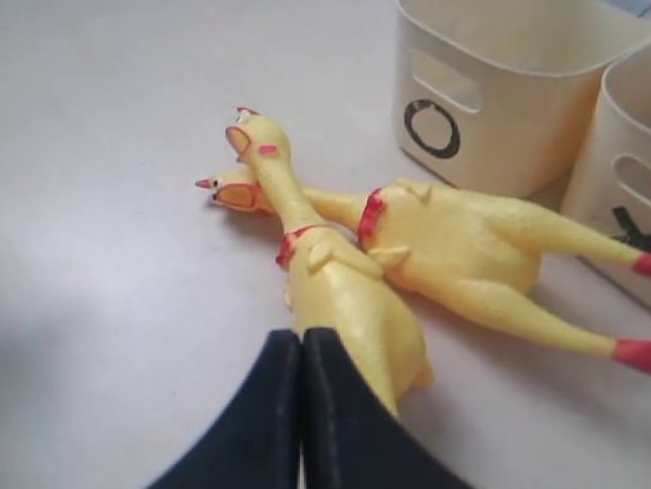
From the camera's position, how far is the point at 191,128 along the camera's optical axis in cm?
61.4

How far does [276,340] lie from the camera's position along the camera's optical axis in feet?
0.36

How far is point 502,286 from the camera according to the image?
0.42 metres

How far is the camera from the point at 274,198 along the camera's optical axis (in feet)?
1.53

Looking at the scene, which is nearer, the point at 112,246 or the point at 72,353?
the point at 72,353

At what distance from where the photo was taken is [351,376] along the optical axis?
0.10 m

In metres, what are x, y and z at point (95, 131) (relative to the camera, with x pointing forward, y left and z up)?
(0.610, 0.233, 0.115)

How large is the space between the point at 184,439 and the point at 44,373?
11.5cm

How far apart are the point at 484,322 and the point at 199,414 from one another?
19.9 cm

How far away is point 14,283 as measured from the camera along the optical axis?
0.48 m

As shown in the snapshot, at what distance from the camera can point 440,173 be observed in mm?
554

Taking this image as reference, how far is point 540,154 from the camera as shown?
49.5 cm

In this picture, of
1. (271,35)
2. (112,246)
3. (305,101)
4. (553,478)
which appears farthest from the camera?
(271,35)

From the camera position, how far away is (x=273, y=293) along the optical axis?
0.48m

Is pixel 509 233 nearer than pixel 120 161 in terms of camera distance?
Yes

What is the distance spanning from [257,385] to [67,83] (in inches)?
26.22

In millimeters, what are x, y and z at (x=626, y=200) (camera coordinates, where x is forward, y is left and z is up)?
(425, -203, 30)

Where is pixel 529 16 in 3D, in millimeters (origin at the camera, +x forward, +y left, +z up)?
(640, -212, 237)

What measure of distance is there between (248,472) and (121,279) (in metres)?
0.44

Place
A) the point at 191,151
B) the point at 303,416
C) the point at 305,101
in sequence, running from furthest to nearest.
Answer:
the point at 305,101, the point at 191,151, the point at 303,416

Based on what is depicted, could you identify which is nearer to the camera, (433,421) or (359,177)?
(433,421)

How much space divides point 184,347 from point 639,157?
0.33 metres

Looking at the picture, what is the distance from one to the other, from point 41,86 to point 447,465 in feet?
1.86
